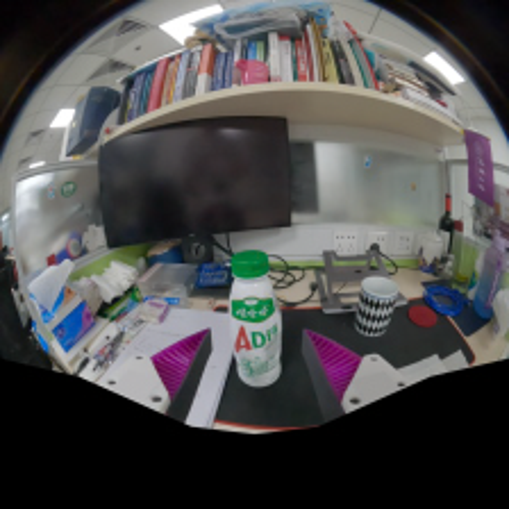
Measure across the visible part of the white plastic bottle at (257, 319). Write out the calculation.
Actual span: about 5.6 cm
Edge pixels: (230, 319), (280, 319)
Apparent span = 280 - 230 = 50 px
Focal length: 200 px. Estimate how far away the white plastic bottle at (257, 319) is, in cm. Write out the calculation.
Depth = focal length * actual span / apparent span = 200 * 5.6 / 50 = 22.4 cm
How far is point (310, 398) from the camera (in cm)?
21.7
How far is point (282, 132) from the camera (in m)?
0.47
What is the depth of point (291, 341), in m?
0.34
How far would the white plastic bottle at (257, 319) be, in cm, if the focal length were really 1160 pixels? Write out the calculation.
Depth = focal length * actual span / apparent span = 1160 * 5.6 / 50 = 129.9 cm
